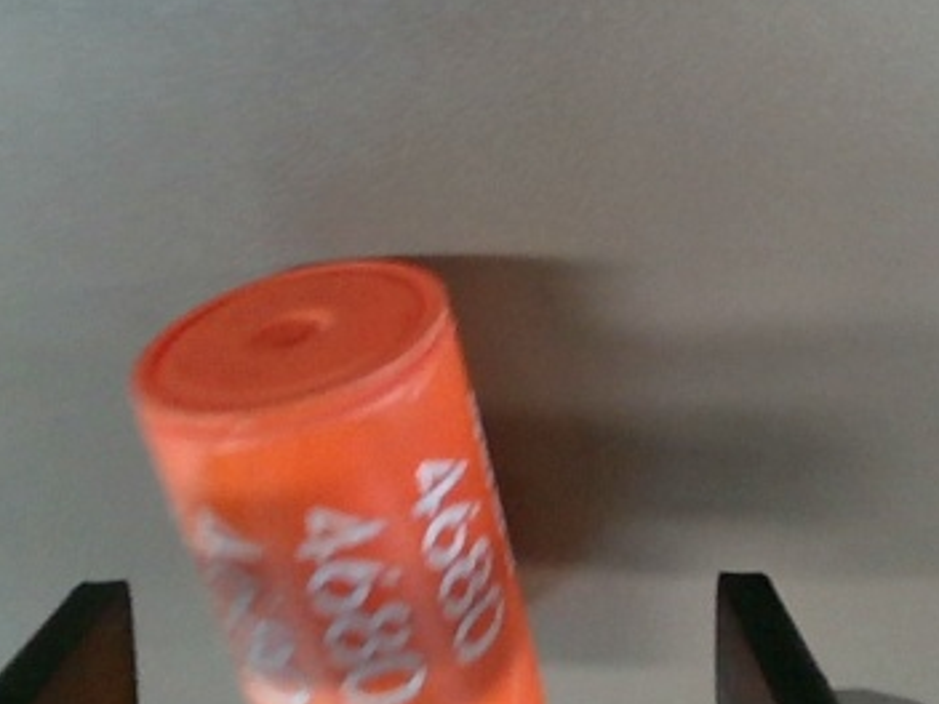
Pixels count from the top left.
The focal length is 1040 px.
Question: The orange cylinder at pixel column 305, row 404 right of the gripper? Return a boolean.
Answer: false

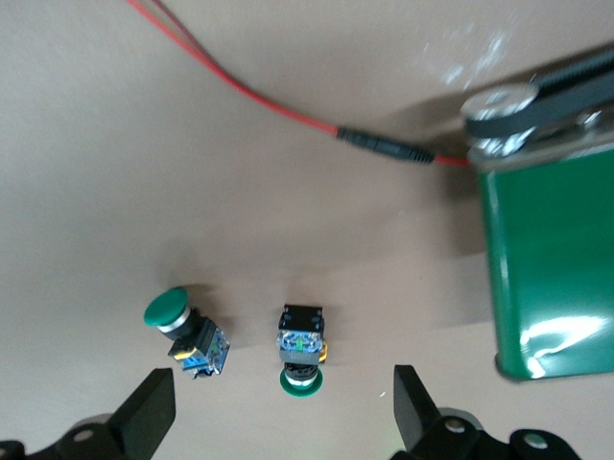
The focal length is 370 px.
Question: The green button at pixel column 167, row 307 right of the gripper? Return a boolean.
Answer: false

